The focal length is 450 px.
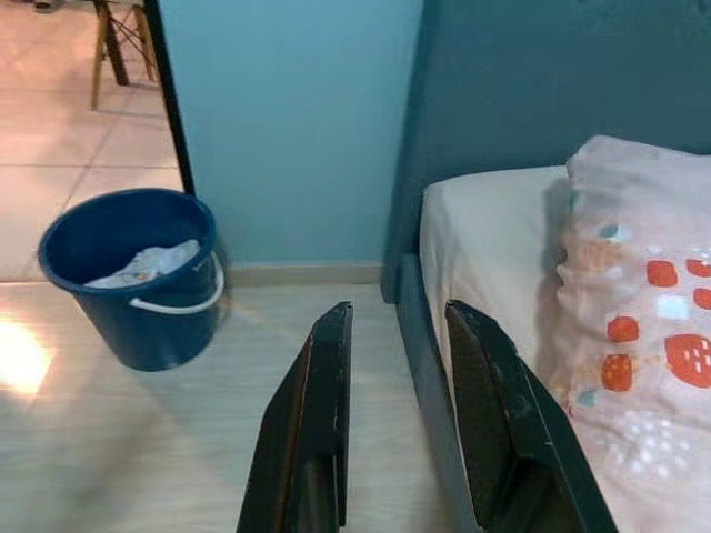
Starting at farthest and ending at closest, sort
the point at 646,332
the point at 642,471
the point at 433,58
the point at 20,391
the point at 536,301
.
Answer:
the point at 20,391 → the point at 433,58 → the point at 536,301 → the point at 646,332 → the point at 642,471

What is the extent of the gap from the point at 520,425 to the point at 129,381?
3.316 feet

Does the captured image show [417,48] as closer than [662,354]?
No

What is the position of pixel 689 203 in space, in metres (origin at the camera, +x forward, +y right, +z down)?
(0.486, 0.355, -0.062)

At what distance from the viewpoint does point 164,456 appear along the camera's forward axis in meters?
0.835

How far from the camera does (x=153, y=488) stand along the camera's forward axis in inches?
31.65

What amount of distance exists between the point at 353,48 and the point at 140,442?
0.808 metres

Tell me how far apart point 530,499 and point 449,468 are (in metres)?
0.722

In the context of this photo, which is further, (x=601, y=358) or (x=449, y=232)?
(x=449, y=232)

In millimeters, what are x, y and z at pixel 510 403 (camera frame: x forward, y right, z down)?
(74, 25, 23)

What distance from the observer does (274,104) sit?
82.2 cm

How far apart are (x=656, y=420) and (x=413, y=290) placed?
21.62 inches

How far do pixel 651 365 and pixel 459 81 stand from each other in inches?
21.00

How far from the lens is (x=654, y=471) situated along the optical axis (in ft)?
1.004

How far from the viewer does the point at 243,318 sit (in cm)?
106.5

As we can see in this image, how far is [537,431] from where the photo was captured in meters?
0.070

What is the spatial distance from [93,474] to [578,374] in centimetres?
83.3

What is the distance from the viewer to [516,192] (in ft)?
2.562

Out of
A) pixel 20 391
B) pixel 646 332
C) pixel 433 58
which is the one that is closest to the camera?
pixel 646 332

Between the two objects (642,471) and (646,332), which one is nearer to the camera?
(642,471)

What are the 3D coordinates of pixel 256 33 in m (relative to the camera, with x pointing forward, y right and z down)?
(0.731, -0.162, -0.368)

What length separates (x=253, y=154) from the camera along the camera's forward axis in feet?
2.911

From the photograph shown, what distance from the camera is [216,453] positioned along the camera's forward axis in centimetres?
84.3
